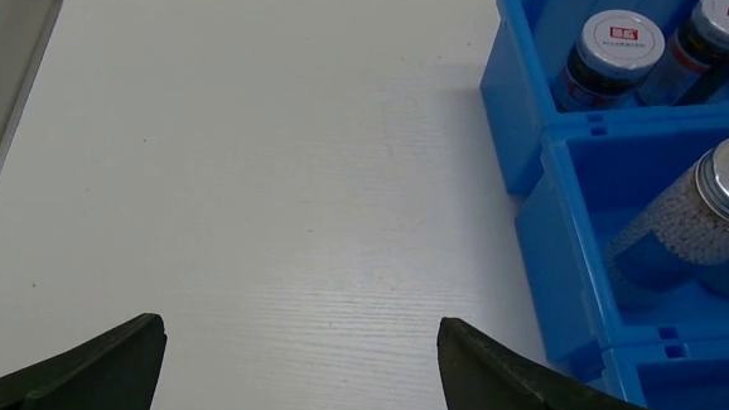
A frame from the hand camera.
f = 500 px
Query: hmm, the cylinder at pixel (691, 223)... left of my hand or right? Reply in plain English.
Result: Pretty sure it's right.
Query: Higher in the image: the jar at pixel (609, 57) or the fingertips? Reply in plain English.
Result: In the image, the jar at pixel (609, 57) appears higher than the fingertips.
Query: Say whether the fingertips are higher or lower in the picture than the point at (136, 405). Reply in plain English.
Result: The fingertips are higher in the picture.
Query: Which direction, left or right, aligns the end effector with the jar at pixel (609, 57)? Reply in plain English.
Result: Confirmed: right.
